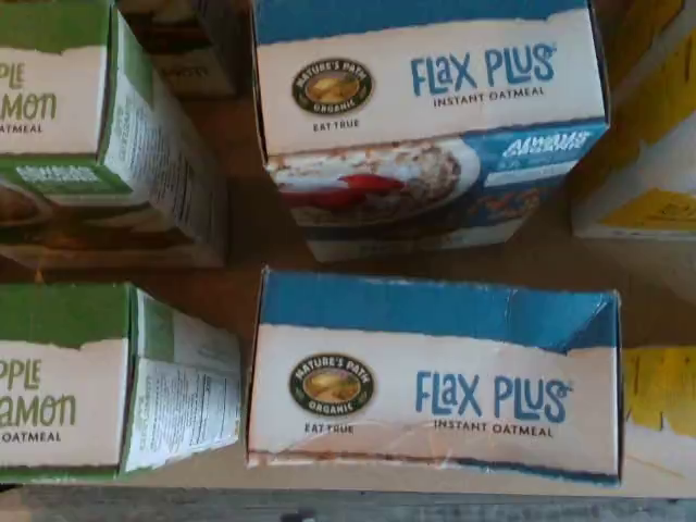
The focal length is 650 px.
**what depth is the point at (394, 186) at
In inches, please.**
10.7 in

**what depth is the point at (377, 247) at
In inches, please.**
15.3 in

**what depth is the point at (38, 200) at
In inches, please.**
11.0 in

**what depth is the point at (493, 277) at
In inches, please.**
17.0 in

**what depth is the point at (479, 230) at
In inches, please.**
14.7 in

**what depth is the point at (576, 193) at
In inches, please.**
16.6 in

